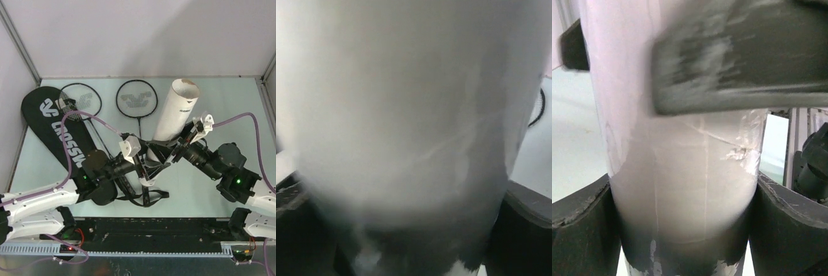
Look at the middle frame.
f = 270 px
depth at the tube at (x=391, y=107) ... 57 millimeters
